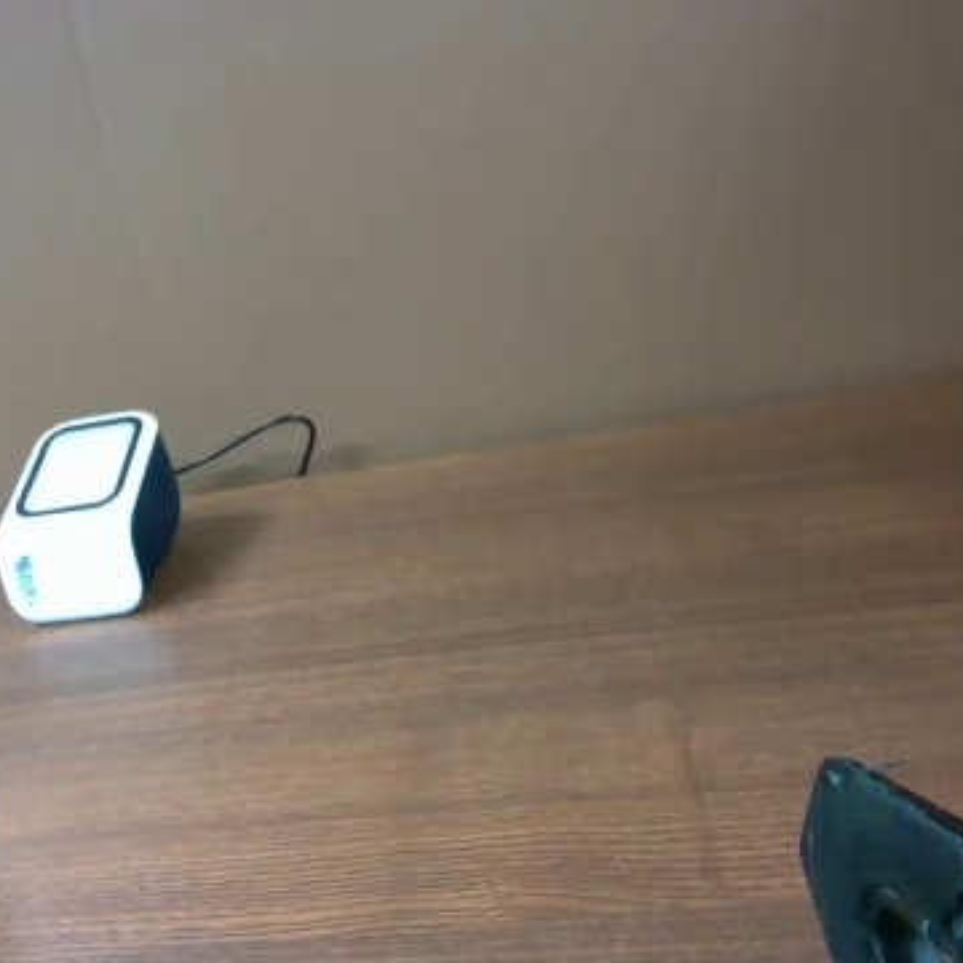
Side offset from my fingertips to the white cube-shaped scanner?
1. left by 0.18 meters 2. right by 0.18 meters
1

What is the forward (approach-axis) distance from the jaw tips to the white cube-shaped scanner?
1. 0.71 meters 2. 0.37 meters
2

